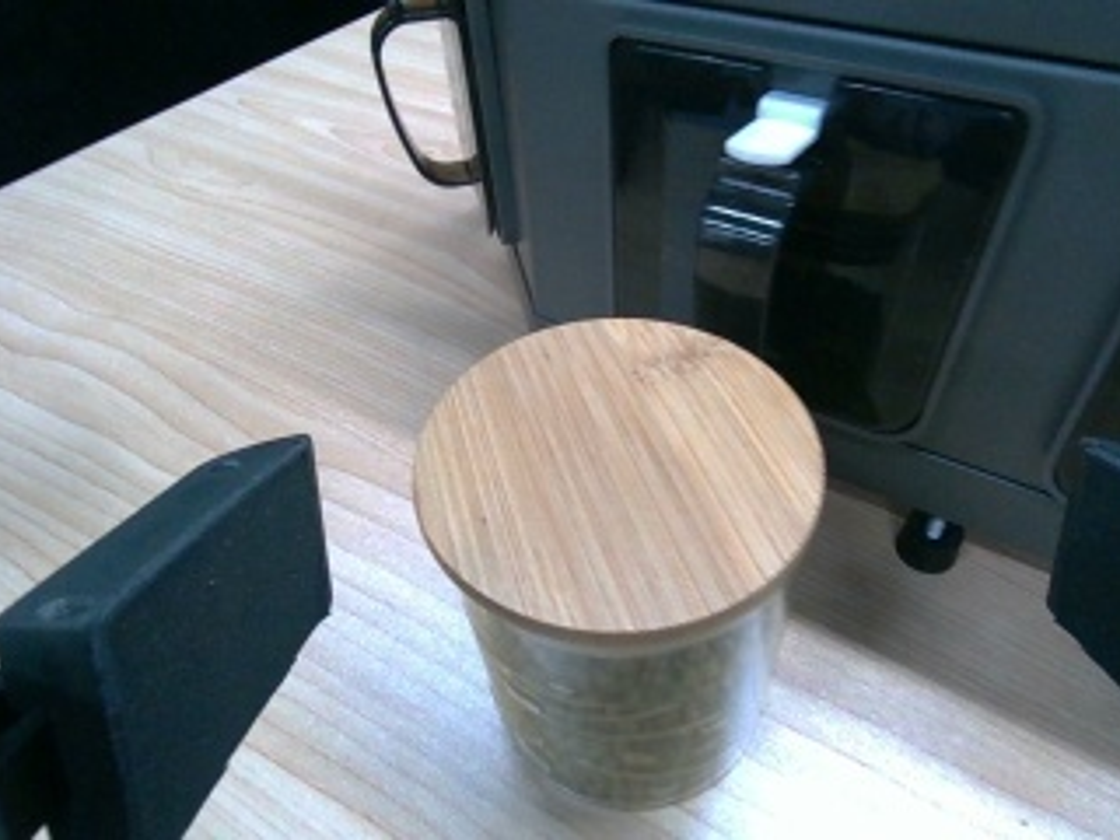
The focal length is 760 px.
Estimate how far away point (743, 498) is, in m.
0.118
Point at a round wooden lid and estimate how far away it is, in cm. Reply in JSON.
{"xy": [621, 463], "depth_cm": 12.4}
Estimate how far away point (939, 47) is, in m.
0.129
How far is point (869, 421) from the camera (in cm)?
18.2
